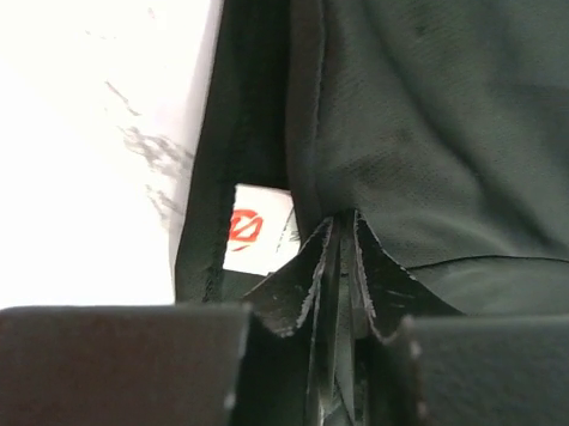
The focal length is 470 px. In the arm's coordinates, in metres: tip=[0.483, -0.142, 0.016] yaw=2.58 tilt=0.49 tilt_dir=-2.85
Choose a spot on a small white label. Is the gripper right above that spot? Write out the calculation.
Small white label: at (262, 244)
Where the gripper would land: (340, 224)
Error right in the picture ≈ -0.025 m
Error up in the picture ≈ -0.004 m
Picture right, in the arm's axes = (cos(yaw), sin(yaw)) = (cos(2.58), sin(2.58)) = (-0.846, 0.533)
Picture up, in the arm's axes = (-sin(yaw), cos(yaw)) = (-0.533, -0.846)
Move = error right * picture right + error up * picture up = -0.025 * (-0.846, 0.533) + (-0.004) * (-0.533, -0.846) = (0.023, -0.010) m
New position = tip + move = (0.483, -0.142) + (0.023, -0.010) = (0.506, -0.152) m
Distance to move = sqrt(0.023^2 + (-0.010)^2) = 0.025 m
Lined up (within 0.02 m)? 0.025 >= 0.02, so no
